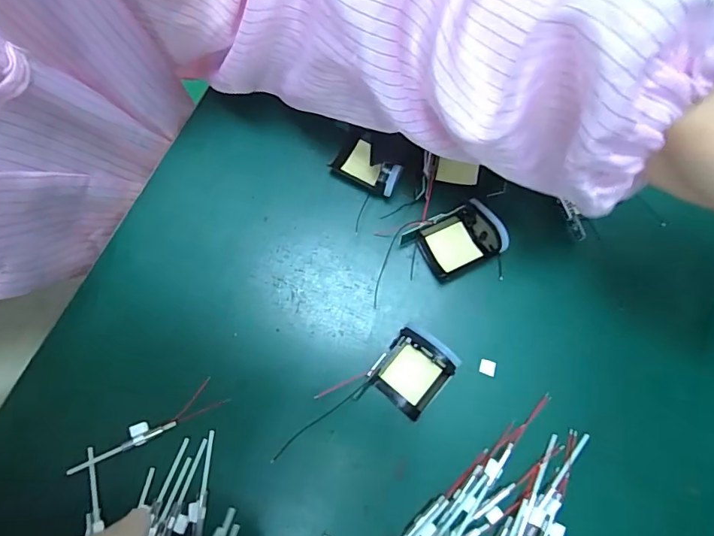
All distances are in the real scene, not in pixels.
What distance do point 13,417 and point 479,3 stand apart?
31.2 centimetres

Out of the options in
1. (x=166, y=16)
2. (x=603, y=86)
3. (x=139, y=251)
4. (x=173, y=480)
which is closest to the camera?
(x=603, y=86)

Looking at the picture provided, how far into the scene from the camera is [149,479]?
0.247 m

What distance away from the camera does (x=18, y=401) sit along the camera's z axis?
0.832 ft

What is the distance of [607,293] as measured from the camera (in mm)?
271

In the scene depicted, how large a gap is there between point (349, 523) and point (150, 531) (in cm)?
10.4

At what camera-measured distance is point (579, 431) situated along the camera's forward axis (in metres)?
0.251

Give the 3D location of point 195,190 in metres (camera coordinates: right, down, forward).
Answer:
(-0.101, -0.048, 0.284)

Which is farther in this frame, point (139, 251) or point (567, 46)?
point (139, 251)

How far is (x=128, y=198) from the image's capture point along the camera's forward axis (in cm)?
28.4

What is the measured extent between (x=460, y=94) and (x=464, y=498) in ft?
0.660

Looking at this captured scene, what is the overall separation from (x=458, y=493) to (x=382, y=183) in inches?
6.92

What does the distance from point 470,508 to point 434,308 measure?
0.357ft

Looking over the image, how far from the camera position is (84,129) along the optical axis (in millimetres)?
239

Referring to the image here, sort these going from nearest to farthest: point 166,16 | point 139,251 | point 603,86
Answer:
point 603,86 < point 166,16 < point 139,251

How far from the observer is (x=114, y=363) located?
10.42 inches

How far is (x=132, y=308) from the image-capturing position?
0.270 m

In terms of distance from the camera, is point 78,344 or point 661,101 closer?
point 661,101

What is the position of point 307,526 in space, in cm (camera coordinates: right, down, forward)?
(-2.7, 13.9, 24.4)

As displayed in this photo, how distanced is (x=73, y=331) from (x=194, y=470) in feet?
0.353

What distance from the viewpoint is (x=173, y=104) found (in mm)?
280

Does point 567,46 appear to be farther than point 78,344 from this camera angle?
No

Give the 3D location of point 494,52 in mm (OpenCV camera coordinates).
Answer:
(56, -87, 185)
